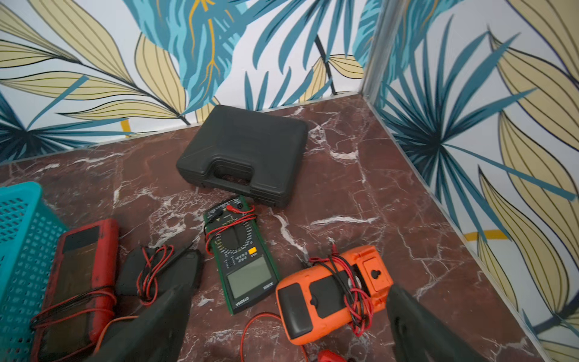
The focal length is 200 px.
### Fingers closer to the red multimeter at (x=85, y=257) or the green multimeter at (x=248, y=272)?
The nearer one: the green multimeter.

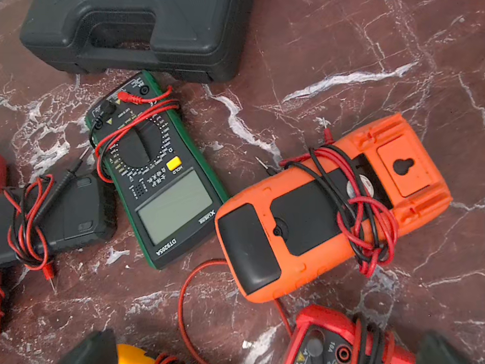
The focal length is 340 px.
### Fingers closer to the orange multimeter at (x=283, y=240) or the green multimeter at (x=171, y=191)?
The nearer one: the orange multimeter.

